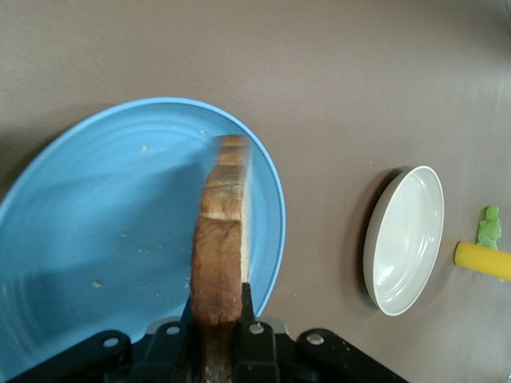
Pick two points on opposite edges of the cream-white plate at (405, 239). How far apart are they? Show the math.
Actual size ≈ 19.7 cm
Edges: (382, 311), (424, 166)
Size in the image = sqrt((424 - 382)^2 + (311 - 166)^2) = 151 px
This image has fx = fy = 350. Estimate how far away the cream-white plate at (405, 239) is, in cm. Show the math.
Distance = focal length * actual size / size in the image = 350 * 19.7 / 151 = 45.7 cm
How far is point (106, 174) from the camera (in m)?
0.201
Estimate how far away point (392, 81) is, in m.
0.423
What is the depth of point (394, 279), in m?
0.485
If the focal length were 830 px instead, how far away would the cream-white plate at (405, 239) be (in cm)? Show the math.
Distance = focal length * actual size / size in the image = 830 * 19.7 / 151 = 108.3 cm
